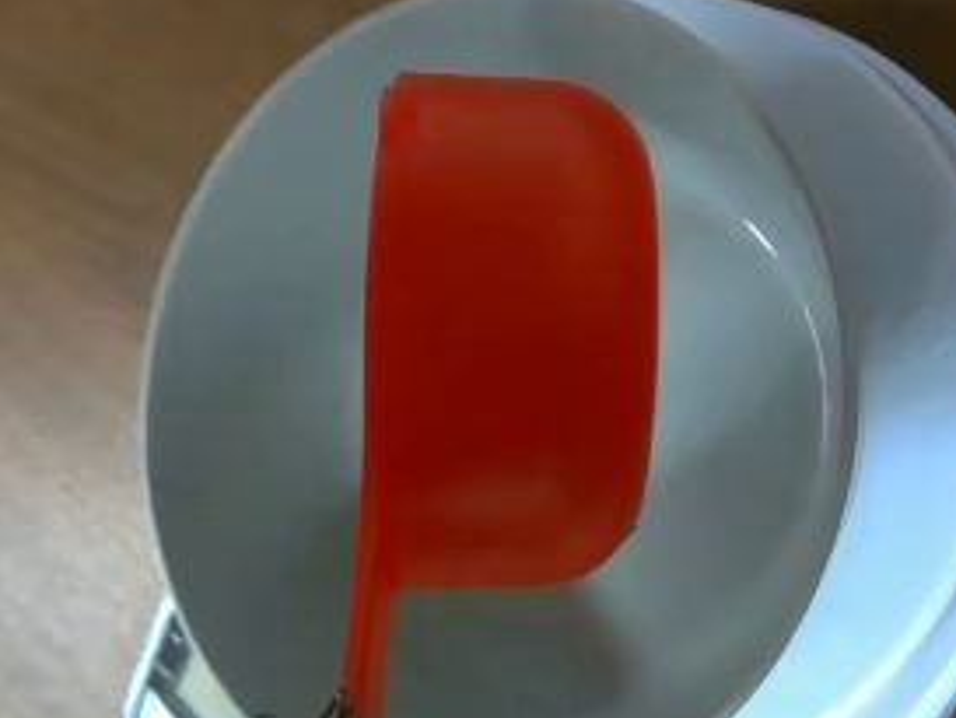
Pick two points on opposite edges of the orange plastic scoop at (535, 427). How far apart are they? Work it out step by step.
True size ≈ 2.6 cm
Edge pixels: (365, 417), (649, 434)
Apparent size = sqrt((649 - 365)^2 + (434 - 417)^2) = 285 px
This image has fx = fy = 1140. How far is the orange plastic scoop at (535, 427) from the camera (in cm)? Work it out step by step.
Depth = focal length * true size / apparent size = 1140 * 2.6 / 285 = 10.4 cm
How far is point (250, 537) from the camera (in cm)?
20.1
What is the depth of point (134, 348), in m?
0.334
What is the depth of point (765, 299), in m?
0.174
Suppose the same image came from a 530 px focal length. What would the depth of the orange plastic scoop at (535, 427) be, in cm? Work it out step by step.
Depth = focal length * true size / apparent size = 530 * 2.6 / 285 = 4.8 cm
